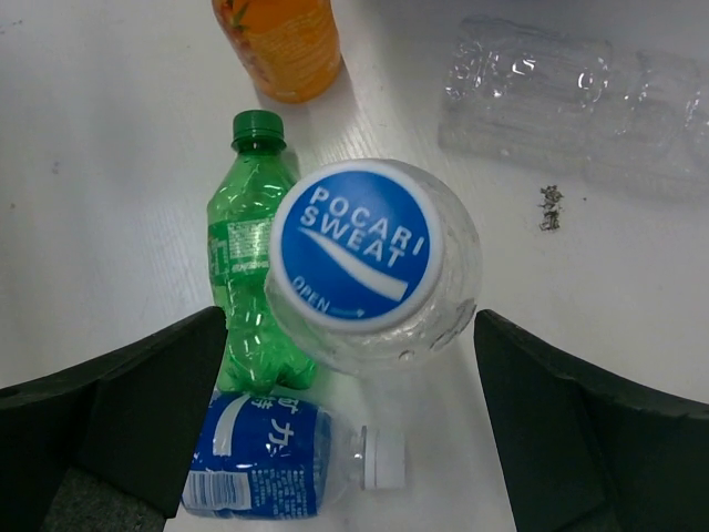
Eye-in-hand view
the location of the green bottle seen at x=261, y=359 relative to the blue label seen at x=356, y=244, in camera left/right, up/down, forward/back: 2 inches left, 2 inches down and 6 inches forward
toward the blue label, the camera-relative depth direction for the short orange plastic bottle seen at x=284, y=41: closer
In image terms, the vertical direction the short orange plastic bottle seen at x=284, y=41 must move to reach the green bottle seen at x=261, y=359 is down.
